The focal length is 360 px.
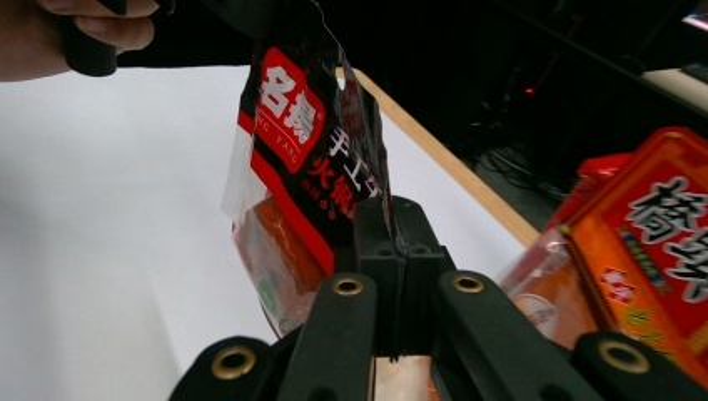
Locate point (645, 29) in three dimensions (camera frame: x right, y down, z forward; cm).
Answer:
(103.3, -60.9, 127.0)

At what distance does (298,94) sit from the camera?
114 millimetres

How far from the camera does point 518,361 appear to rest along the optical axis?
0.052 metres

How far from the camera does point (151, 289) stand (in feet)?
0.966

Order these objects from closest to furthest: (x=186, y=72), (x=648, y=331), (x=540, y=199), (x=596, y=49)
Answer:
1. (x=648, y=331)
2. (x=186, y=72)
3. (x=596, y=49)
4. (x=540, y=199)

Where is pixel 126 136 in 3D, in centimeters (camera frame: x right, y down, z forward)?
(-25.8, -7.5, 40.9)

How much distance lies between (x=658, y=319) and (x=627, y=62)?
1.543 metres

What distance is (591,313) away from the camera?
0.637ft

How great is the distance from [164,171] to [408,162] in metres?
0.313

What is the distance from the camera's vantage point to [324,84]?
0.345ft

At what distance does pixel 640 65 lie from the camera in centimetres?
130.6

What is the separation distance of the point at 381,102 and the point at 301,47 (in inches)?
21.93

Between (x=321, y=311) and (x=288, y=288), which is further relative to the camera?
(x=288, y=288)

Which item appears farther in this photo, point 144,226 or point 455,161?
point 455,161

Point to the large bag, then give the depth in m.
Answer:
[660,243], 0.186 m

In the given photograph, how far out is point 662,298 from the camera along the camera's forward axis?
173 mm

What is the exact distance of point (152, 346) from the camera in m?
0.265

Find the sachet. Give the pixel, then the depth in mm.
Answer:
(308, 159), 119 mm

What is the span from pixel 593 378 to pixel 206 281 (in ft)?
1.014
